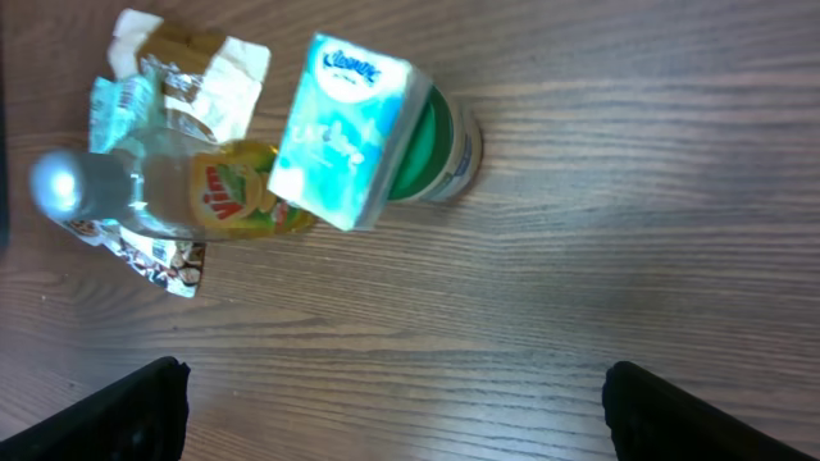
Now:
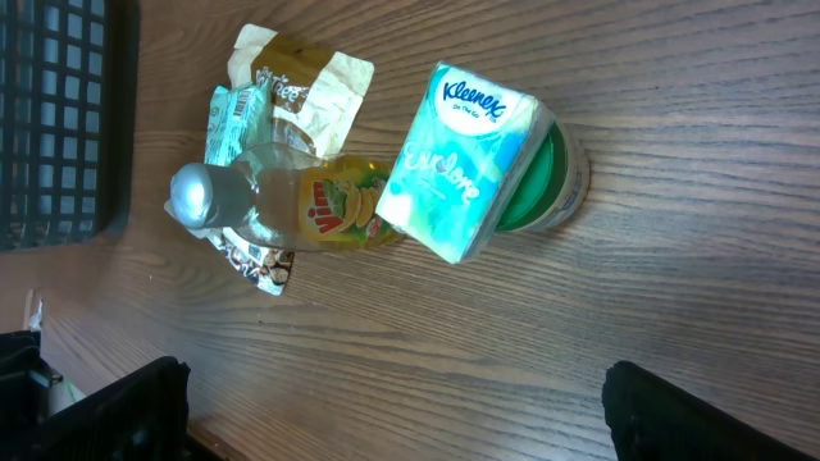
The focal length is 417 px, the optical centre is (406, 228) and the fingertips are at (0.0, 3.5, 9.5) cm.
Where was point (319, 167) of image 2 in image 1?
[213, 152]
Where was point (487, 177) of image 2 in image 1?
[370, 142]
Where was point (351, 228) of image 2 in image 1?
[254, 214]
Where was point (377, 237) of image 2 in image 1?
[285, 223]
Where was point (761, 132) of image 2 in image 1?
[622, 92]
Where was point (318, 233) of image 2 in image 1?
[216, 220]
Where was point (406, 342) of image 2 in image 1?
[327, 326]
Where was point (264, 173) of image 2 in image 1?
[146, 159]
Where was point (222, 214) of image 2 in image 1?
[99, 204]
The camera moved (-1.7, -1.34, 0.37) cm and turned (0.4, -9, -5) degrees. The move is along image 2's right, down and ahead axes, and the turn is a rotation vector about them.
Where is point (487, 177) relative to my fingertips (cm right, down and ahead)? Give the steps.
Match in image 1: (370, 142)
Lens distortion: small
Corrected for the turn = (370, 142) rotated by (-0.4, 9, 5) degrees = (443, 145)
Disparity in x = 443 - 487 = -44 px
Pixels from centre = 443 - 406 = 37 px
Depth = (focal length * move right - pixels from centre * move ahead) / disparity = (417 * (-1.7) - 37 * 0.37) / (-44) = (-708.9 - 13.69) / (-44) = -722.59 / (-44) = 16.4 cm
Right of the camera = (x - centre x) * depth / focal length = (487 - 406) * 16.4 / 417 = 3.2 cm
Down from the camera = (y - centre y) * depth / focal length = (177 - 228) * 16.4 / 417 = -2.0 cm
Offset = (right, down, depth) - fingertips = (3.2, -2.0, 16.4) - (0.0, 3.5, 9.5) = (3.2, -5.5, 6.9) cm
Between the fingers? no
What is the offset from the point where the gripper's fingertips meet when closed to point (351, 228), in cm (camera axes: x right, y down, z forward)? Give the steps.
Match in image 1: (254, 214)
Lens distortion: small
Corrected for the turn = (254, 214) rotated by (-0.4, 9, 5) degrees = (326, 208)
Disparity in x = 326 - 351 = -25 px
Pixels from centre = 326 - 406 = -80 px
Depth = (focal length * move right - pixels from centre * move ahead) / disparity = (417 * (-1.7) - (-80) * 0.37) / (-25) = (-708.9 - (-29.6)) / (-25) = -679.3 / (-25) = 27.2 cm
Right of the camera = (x - centre x) * depth / focal length = (351 - 406) * 27.2 / 417 = -3.6 cm
Down from the camera = (y - centre y) * depth / focal length = (228 - 228) * 27.2 / 417 = 0.0 cm
Offset = (right, down, depth) - fingertips = (-3.6, 0.0, 27.2) - (0.0, 3.5, 9.5) = (-3.6, -3.5, 17.7) cm
Between the fingers? no
